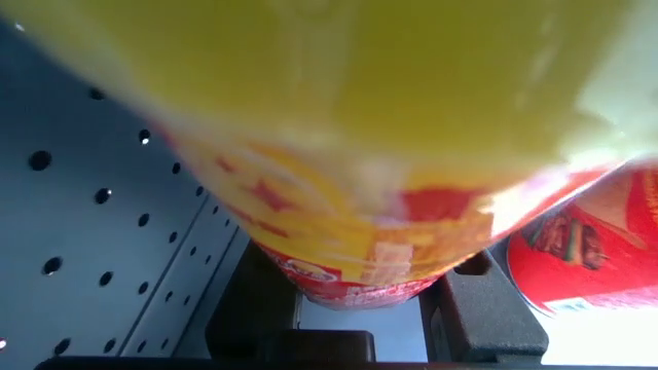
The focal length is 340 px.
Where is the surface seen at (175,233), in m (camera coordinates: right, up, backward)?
(-0.069, -0.021, -0.151)

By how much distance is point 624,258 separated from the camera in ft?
0.446

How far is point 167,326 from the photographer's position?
17.0 centimetres

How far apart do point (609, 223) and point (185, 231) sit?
0.184m

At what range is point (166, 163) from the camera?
129 millimetres

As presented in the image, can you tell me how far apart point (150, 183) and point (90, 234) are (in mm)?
26

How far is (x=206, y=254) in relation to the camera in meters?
0.186

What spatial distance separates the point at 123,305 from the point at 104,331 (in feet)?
0.035

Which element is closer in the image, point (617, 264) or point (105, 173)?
point (105, 173)

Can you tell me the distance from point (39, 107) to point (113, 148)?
2.5 cm

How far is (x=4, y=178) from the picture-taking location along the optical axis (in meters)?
0.077

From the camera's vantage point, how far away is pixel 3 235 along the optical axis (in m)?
0.081

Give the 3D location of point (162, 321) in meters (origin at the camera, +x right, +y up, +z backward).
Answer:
(-0.082, -0.066, -0.164)

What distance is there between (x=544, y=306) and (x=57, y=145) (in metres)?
0.234

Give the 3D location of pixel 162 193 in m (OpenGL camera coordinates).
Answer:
(-0.066, -0.002, -0.132)

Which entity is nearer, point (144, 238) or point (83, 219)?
point (83, 219)

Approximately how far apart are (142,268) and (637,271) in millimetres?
199

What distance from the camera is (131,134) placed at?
107 millimetres

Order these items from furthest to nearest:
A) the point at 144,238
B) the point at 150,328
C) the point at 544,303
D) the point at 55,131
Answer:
1. the point at 544,303
2. the point at 150,328
3. the point at 144,238
4. the point at 55,131

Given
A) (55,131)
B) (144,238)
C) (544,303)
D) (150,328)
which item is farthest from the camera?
(544,303)

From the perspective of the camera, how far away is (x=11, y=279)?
0.086m

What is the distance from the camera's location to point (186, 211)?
0.500 feet

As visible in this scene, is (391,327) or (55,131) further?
(391,327)
